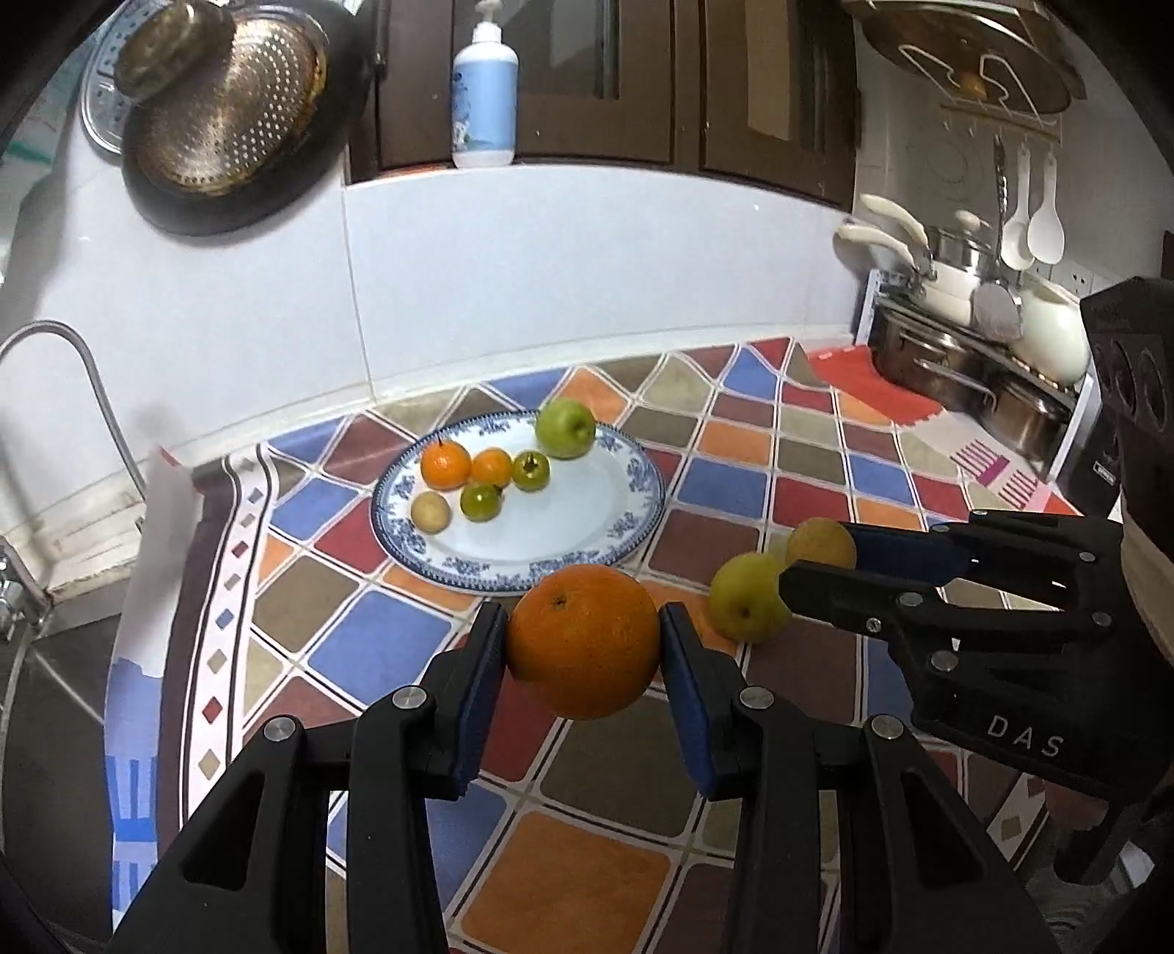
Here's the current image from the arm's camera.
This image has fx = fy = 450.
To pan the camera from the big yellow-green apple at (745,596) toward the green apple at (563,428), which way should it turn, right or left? left
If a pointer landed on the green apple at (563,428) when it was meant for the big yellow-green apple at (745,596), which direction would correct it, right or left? right
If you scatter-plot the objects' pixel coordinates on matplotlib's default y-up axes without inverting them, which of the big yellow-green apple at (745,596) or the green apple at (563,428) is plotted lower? the green apple
